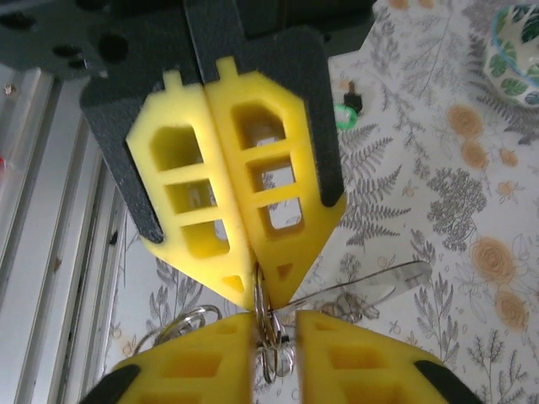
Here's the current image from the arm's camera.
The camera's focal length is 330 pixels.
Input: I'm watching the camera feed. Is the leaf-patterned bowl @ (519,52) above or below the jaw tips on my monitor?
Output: In the photo, the leaf-patterned bowl @ (519,52) is above the jaw tips.
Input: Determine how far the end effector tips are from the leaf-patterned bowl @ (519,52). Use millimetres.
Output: Something like 444 millimeters.
